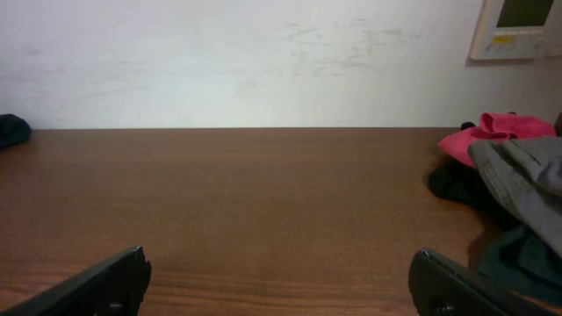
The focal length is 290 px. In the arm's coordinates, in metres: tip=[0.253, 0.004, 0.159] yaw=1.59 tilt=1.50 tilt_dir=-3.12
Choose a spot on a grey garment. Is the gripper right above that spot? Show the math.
Grey garment: pixel (518, 163)
Going straight down, the gripper lands: below the picture
Offset right in the picture ≈ 0.291 m
Offset up in the picture ≈ 0.237 m
Picture right, in the arm's axes = (cos(yaw), sin(yaw)) = (cos(1.59), sin(1.59)) = (-0.019, 1.000)
Picture up, in the arm's axes = (-sin(yaw), cos(yaw)) = (-1.000, -0.019)
Move = offset right × picture right + offset up × picture up = 0.291 × (-0.019, 1.000) + 0.237 × (-1.000, -0.019) = (-0.243, 0.286) m
Goal = tip + move = (0.253, 0.004) + (-0.243, 0.286) = (0.010, 0.290) m
Length of the move = √((-0.243)² + 0.286²) = 0.375 m
Lined up (within 0.02 m)? 0.375 ≥ 0.02, so no
